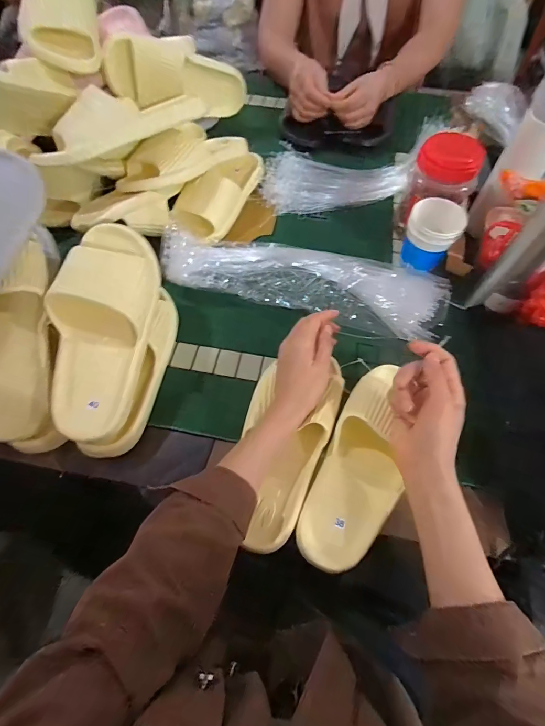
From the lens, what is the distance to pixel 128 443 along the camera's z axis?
1.398 ft

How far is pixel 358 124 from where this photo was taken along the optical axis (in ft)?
2.313

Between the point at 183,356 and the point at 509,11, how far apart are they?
1.330 m

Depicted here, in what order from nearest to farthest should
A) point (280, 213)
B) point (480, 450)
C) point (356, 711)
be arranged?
point (356, 711) → point (480, 450) → point (280, 213)

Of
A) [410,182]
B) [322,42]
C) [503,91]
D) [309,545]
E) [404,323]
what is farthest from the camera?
[322,42]

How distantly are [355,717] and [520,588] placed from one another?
930 millimetres

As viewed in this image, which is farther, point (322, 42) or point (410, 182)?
point (322, 42)

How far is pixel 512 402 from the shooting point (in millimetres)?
405

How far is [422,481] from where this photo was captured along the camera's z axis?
0.335 m

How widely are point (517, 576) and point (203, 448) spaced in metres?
1.008

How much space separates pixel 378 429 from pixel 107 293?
34.0 cm

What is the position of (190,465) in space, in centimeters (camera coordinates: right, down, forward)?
(-9.7, 12.2, 42.6)

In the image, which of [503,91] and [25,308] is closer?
[25,308]

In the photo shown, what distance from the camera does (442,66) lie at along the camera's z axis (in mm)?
1142

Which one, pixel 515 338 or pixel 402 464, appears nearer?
pixel 402 464

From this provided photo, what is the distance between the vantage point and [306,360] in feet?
1.336

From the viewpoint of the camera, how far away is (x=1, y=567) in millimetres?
397

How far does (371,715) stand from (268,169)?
2.473 ft

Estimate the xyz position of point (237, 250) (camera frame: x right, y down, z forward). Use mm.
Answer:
(-54, -174, 556)

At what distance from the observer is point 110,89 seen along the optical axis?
2.003ft

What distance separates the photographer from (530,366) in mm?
409

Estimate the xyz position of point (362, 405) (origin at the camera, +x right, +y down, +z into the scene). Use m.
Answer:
(0.105, 0.049, 0.416)

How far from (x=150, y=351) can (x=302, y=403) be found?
0.691ft
